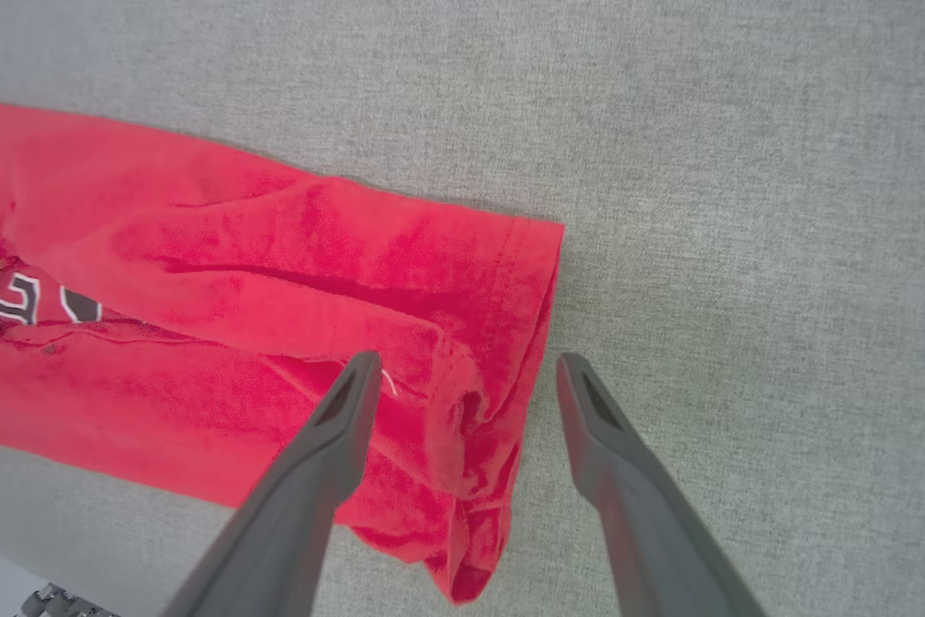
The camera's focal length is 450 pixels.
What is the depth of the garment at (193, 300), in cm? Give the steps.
True size ≈ 14.1 cm
Edge pixels: (150, 485), (229, 148)
Apparent size = √((229 - 150)² + (485 - 148)²) = 346 px
Distance = focal length × true size / apparent size = 450 × 14.1 / 346 = 18.3 cm
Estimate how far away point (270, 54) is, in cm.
18.8
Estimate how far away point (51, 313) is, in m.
0.203
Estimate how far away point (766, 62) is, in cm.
15.0
